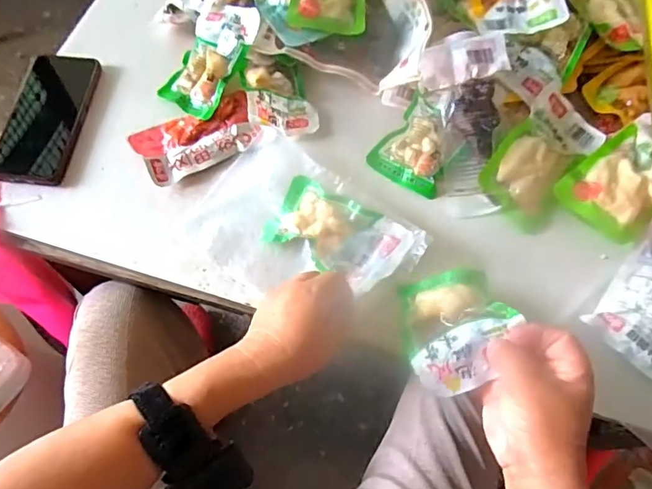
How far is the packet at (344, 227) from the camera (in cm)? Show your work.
Opposite edges: (283, 196), (418, 259)
True size ~ 13.6 cm
Size in the image = sqrt((418 - 283)**2 + (259 - 196)**2) = 149 px
Focal length ~ 490 px
Depth = focal length * true size / size in the image = 490 * 13.6 / 149 = 44.7 cm
